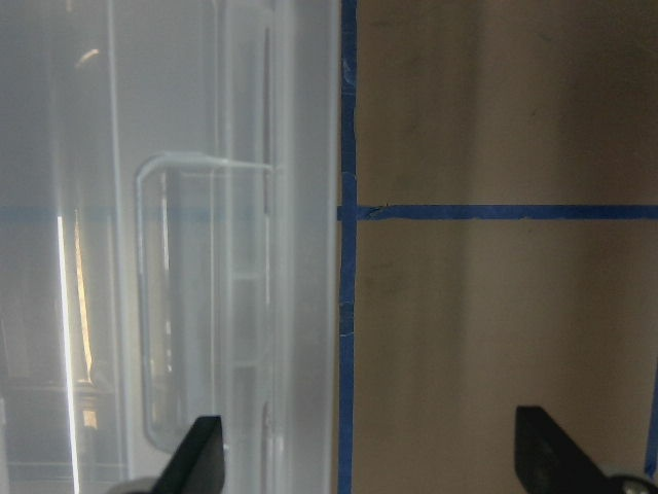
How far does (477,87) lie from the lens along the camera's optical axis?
1.026ft

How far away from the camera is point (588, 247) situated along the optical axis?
0.336m

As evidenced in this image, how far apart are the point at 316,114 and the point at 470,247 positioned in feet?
0.452

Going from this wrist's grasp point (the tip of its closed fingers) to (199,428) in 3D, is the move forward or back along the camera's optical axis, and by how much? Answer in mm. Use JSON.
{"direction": "back", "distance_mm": 27}

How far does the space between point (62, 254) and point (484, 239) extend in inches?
10.99

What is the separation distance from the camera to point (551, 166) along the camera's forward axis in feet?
1.066

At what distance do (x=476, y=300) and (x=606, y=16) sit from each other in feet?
0.680

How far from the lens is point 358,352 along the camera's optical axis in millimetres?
333

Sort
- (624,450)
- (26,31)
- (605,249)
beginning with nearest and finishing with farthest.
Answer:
(26,31), (605,249), (624,450)

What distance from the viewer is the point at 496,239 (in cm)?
32.9

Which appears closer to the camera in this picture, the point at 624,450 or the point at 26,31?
the point at 26,31

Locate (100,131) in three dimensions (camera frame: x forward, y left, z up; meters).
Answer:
(0.294, 0.145, 0.070)

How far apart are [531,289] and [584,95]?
0.137m

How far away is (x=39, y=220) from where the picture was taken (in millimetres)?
299

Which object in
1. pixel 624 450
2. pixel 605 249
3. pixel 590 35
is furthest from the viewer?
pixel 624 450

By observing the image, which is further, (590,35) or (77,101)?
(590,35)

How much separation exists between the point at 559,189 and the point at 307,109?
0.593 feet

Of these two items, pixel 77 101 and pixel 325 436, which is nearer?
pixel 77 101

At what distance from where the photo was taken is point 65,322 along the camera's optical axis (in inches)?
12.19

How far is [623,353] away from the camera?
351mm

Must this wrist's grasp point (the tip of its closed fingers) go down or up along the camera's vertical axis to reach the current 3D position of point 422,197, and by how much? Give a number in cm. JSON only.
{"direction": "up", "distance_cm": 9.2}

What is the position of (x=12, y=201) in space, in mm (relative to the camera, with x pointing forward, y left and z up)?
(295, 201, 27)

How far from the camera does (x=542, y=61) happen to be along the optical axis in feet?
1.029

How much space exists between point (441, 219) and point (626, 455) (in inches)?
9.41

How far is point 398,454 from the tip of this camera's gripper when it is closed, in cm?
21.2

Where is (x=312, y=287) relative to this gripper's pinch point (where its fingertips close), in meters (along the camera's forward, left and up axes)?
(0.164, 0.027, 0.030)

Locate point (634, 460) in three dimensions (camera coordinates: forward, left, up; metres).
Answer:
(0.365, -0.232, -0.168)
